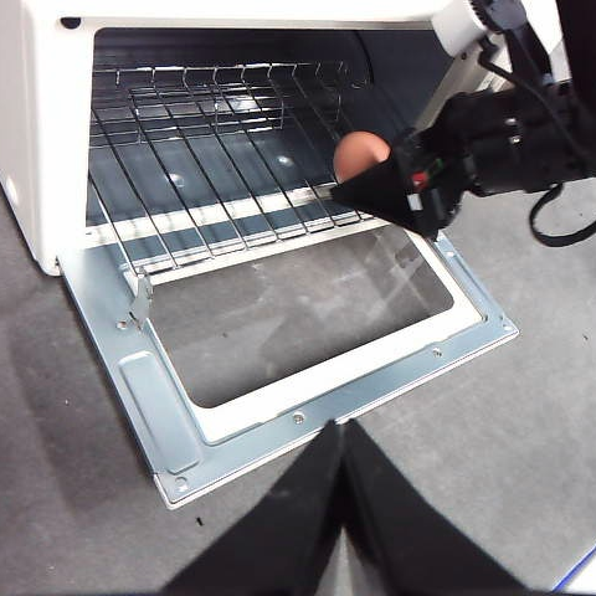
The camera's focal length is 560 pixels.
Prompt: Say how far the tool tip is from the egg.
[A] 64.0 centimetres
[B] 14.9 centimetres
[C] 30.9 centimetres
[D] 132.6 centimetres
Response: C

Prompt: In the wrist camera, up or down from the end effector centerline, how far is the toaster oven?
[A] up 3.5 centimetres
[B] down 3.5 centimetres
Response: A

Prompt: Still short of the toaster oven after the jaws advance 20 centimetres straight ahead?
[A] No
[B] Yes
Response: B

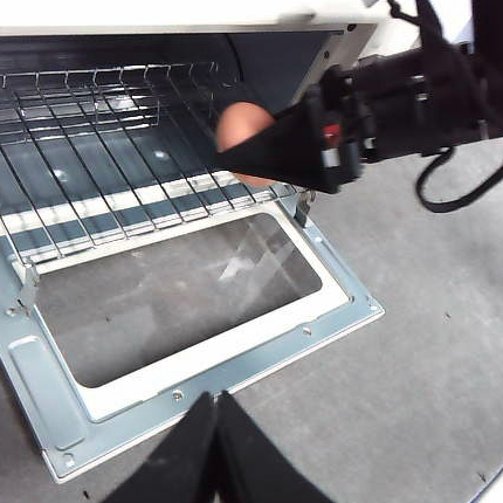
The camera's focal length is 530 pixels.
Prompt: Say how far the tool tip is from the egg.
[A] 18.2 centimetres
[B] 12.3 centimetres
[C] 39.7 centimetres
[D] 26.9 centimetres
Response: D

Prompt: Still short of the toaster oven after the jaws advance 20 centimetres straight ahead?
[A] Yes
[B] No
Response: A

